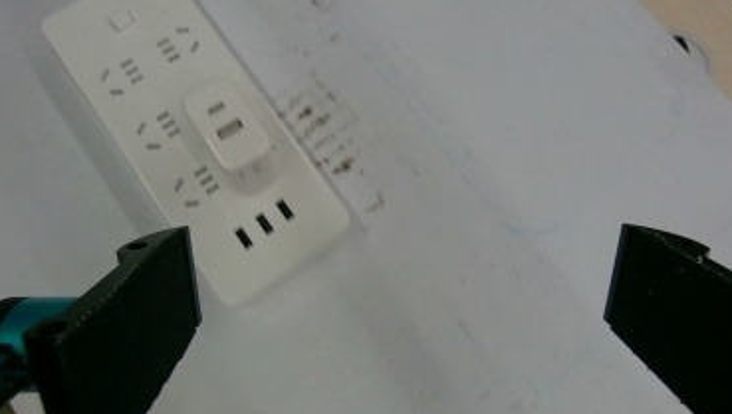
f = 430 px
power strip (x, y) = (181, 127)
